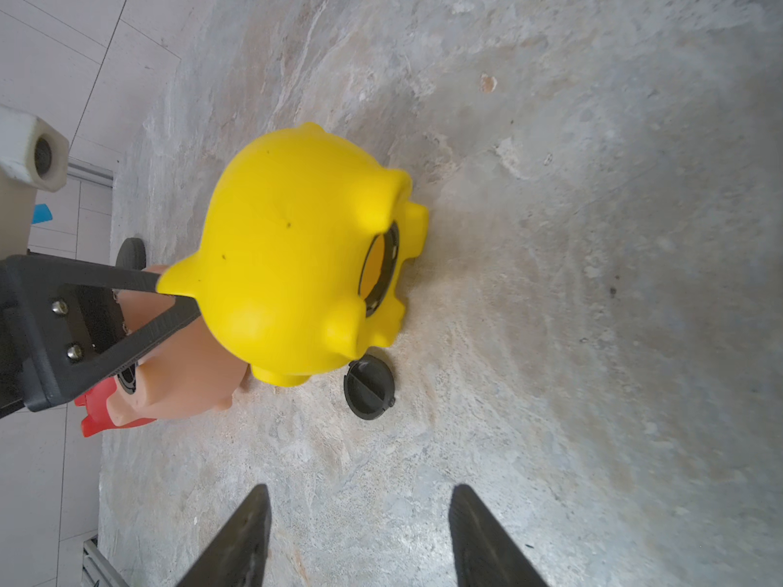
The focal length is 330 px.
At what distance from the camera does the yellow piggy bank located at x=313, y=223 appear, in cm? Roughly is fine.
12 cm
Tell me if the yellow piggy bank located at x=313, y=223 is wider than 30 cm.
no
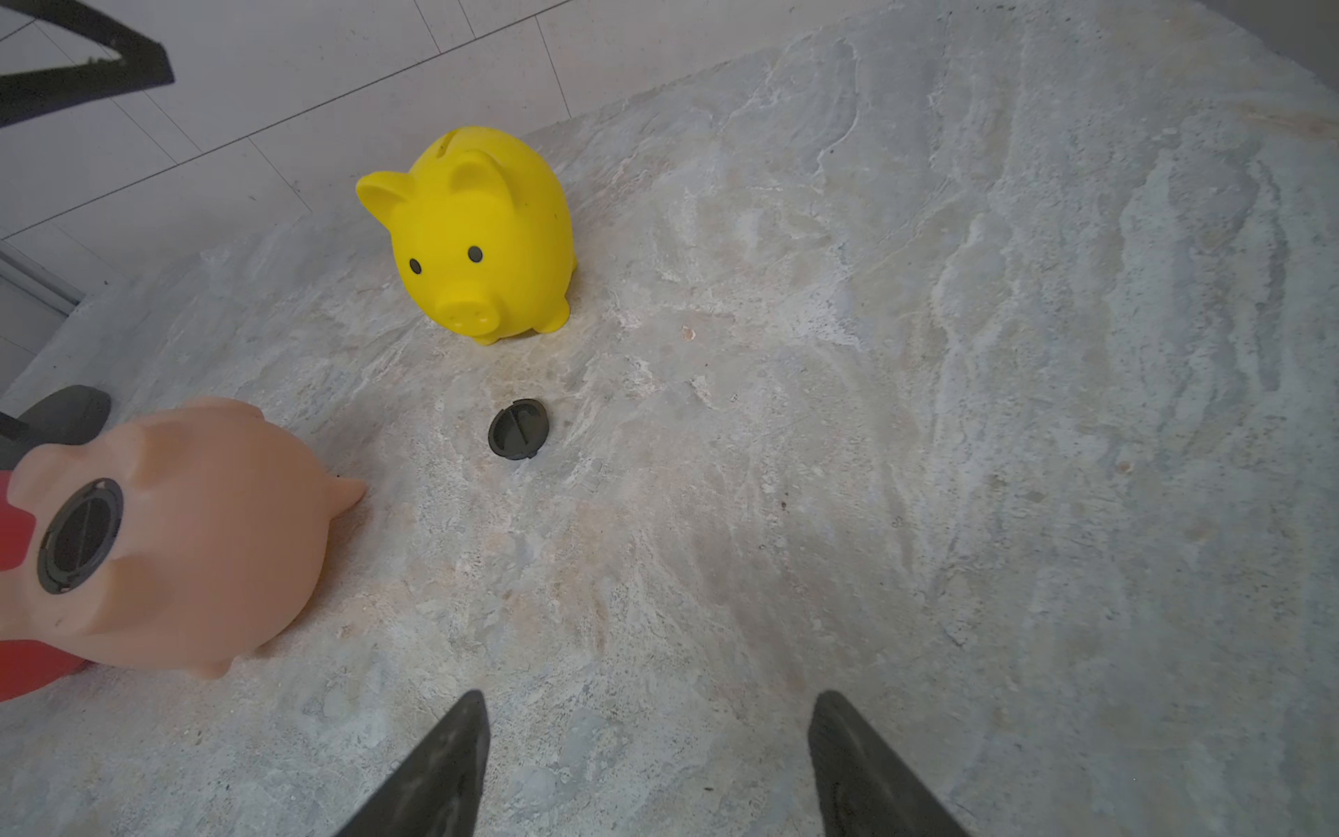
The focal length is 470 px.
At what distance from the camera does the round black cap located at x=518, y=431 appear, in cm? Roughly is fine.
27 cm
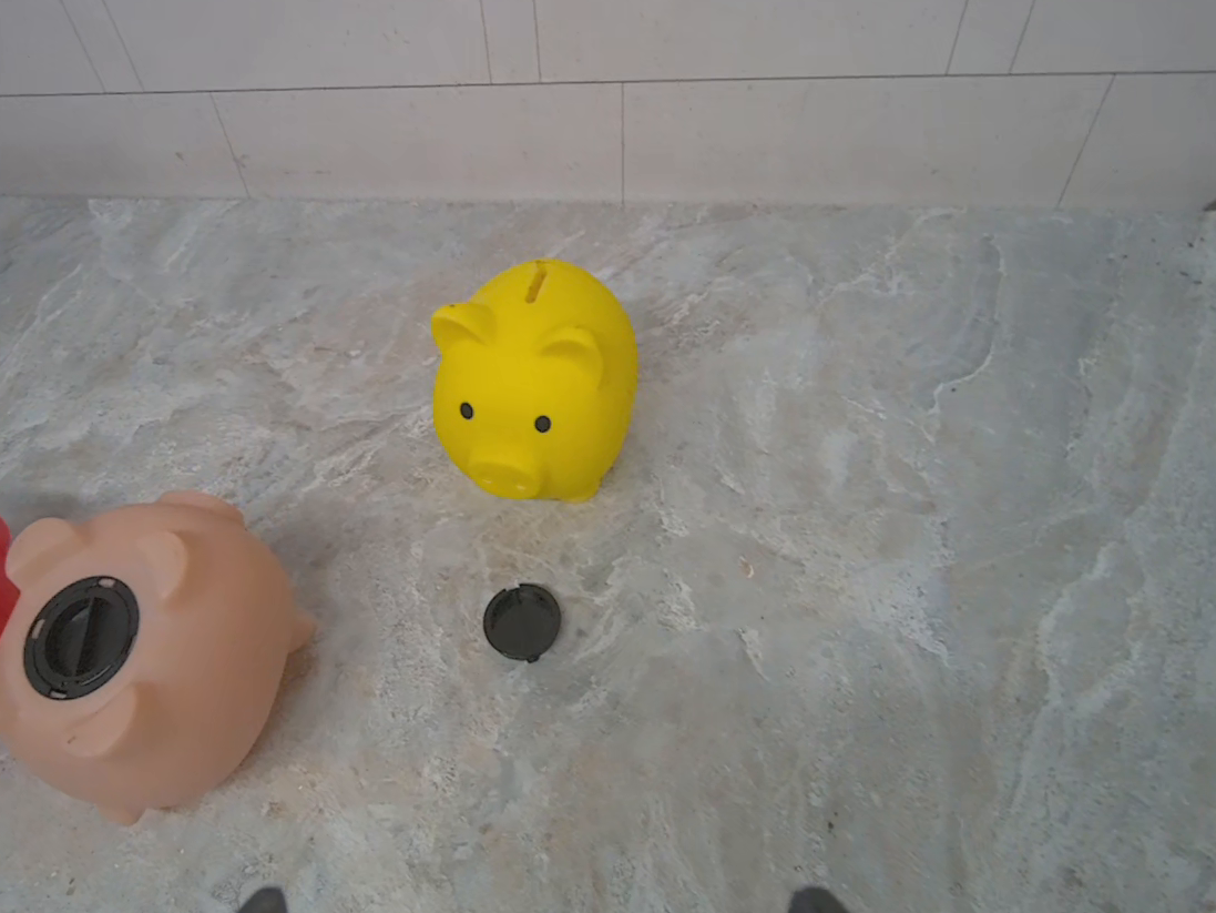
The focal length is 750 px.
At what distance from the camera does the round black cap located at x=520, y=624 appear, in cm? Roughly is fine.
36 cm
